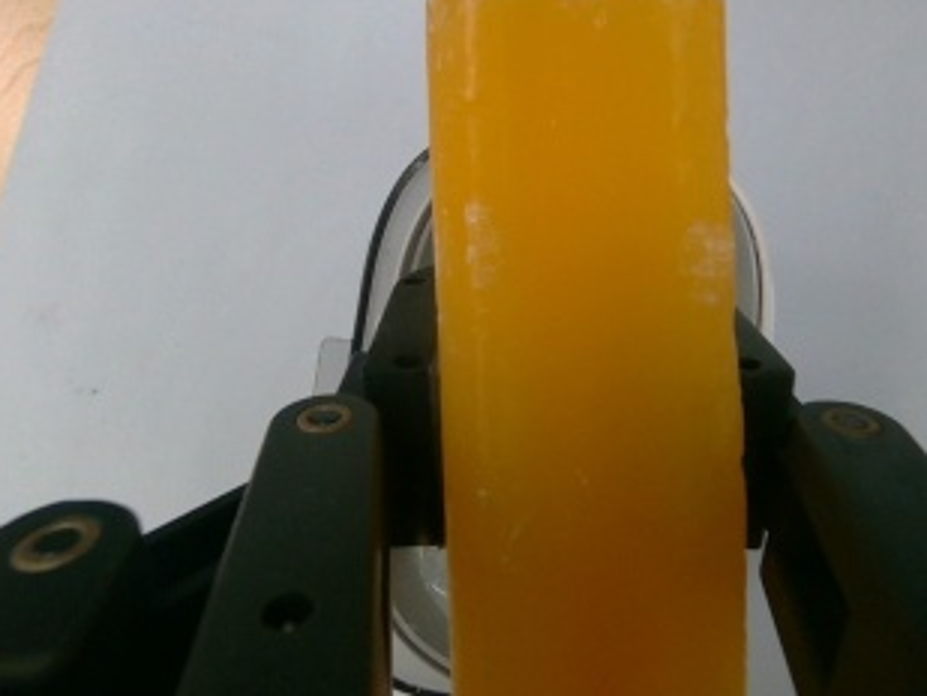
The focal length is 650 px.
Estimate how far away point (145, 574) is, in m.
0.062
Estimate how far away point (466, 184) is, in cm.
7.5
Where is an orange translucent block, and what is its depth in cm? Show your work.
Location: (574, 67)
Endpoints: (438, 341), (729, 330)
Size in the image = √((729 − 438)² + (341 − 330)²) = 291 px
Actual size ≈ 3.4 cm
Distance = focal length × actual size ÷ size in the image = 650 × 3.4 ÷ 291 = 7.6 cm
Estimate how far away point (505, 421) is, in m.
0.074
